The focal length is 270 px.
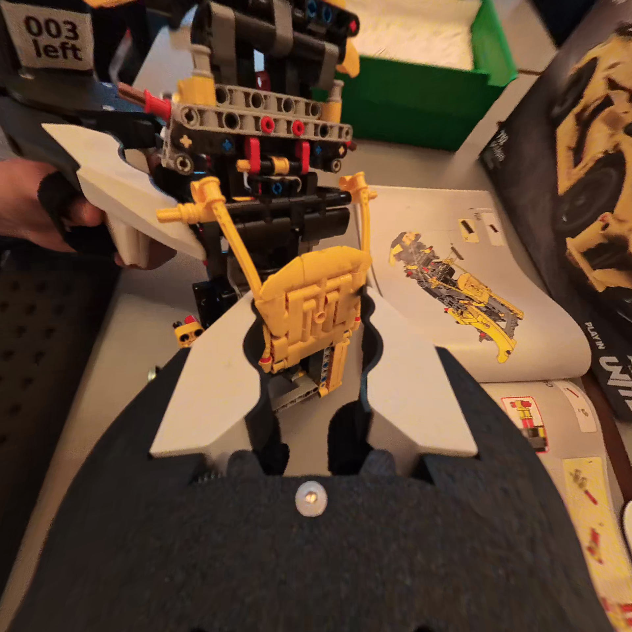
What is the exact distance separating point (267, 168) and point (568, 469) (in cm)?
33.6

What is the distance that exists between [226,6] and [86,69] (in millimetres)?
145

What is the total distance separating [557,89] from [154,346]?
507mm

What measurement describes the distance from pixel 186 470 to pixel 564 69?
18.69 inches

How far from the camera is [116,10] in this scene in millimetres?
661

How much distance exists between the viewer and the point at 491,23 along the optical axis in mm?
365

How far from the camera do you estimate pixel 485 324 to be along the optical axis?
0.25 metres

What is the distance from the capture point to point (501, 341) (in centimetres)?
24.5

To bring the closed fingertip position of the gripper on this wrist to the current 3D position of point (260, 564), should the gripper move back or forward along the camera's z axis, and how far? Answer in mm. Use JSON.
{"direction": "back", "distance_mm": 110}

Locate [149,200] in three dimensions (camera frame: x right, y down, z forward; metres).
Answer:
(-0.074, -0.051, 0.118)

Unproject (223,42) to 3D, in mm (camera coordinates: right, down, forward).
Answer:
(-32, -95, 93)

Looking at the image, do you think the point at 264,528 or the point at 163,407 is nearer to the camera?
the point at 264,528

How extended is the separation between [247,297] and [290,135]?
0.07 m

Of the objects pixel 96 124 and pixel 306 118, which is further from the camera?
pixel 96 124

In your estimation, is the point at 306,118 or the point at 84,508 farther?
the point at 306,118

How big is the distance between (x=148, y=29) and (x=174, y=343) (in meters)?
0.87

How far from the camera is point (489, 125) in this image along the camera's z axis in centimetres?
43.7

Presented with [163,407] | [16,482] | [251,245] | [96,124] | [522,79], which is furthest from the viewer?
[522,79]

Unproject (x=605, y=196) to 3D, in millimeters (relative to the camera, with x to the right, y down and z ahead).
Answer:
(283, -117, 259)

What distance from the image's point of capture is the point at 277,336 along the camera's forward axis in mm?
123

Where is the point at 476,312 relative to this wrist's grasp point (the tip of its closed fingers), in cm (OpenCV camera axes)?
(16.0, 1.2, 11.1)

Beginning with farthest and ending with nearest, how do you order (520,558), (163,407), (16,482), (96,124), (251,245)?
(16,482), (96,124), (251,245), (163,407), (520,558)

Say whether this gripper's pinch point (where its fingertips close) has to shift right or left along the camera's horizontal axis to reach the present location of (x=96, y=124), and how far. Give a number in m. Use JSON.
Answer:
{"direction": "left", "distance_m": 0.123}

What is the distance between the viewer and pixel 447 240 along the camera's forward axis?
337 mm

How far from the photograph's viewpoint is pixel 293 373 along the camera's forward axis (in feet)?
0.57

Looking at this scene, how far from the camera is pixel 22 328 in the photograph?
23.4 cm

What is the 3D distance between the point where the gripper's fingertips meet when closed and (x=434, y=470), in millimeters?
110
